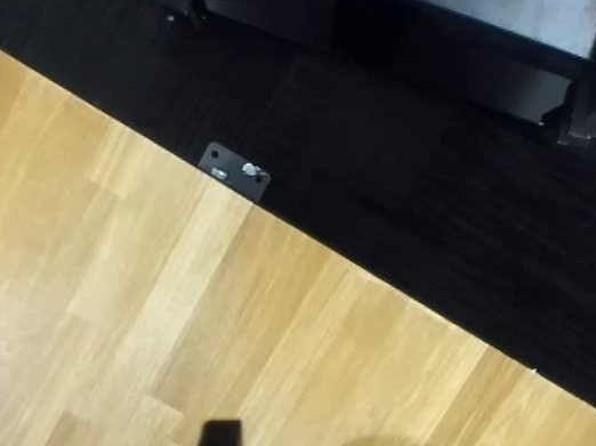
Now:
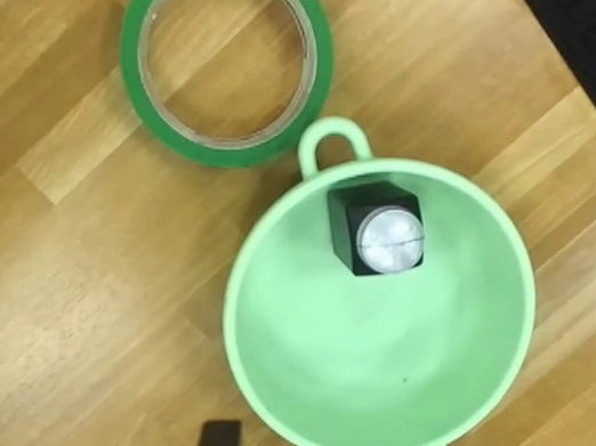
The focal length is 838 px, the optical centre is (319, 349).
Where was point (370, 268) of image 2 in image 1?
out of view
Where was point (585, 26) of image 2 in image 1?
out of view
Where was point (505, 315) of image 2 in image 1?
out of view
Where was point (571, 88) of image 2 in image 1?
out of view
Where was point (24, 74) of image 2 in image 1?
out of view
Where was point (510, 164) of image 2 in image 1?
out of view
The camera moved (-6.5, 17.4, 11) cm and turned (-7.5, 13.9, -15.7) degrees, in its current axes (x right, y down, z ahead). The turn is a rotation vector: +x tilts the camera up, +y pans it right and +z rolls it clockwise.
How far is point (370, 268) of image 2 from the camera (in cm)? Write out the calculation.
Same point in image 1: out of view, so can't triangulate
Estimated depth ≈ 39.5 cm
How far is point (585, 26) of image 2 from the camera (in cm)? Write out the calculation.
Same point in image 1: out of view, so can't triangulate
Estimated depth ≈ 118.9 cm
